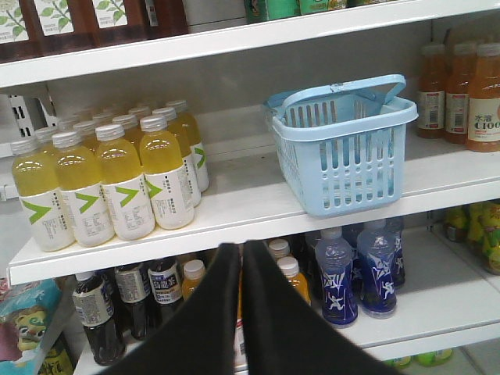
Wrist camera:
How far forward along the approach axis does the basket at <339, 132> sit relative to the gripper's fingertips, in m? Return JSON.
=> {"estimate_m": 0.402}
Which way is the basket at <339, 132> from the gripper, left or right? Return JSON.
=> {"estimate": "right"}
